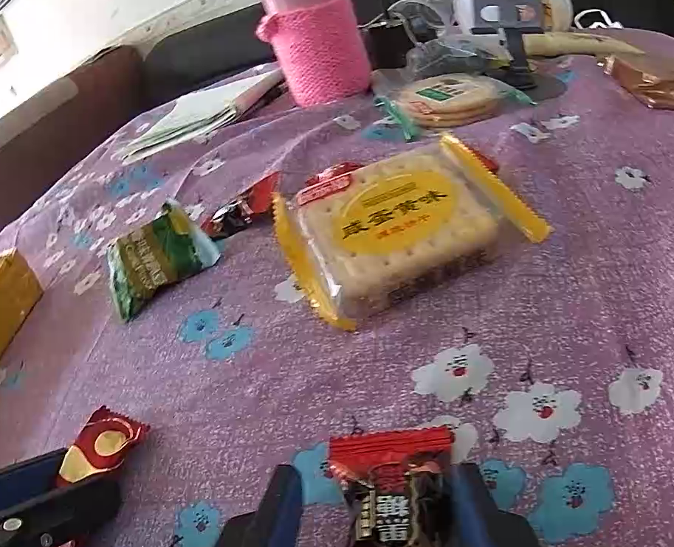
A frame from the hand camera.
Of point 507,422 and point 18,315, nearest the camera position is point 507,422.
Of point 523,124 and point 393,307, the camera is farther from point 523,124.
From the viewpoint of this photo, point 100,189 is 401 mm away.
From the viewpoint of this photo, point 506,537 is 74 mm away.
Point 44,396 lies at roughly 212 mm from the camera.
distance from point 507,422 to point 393,307 is roughly 67 mm
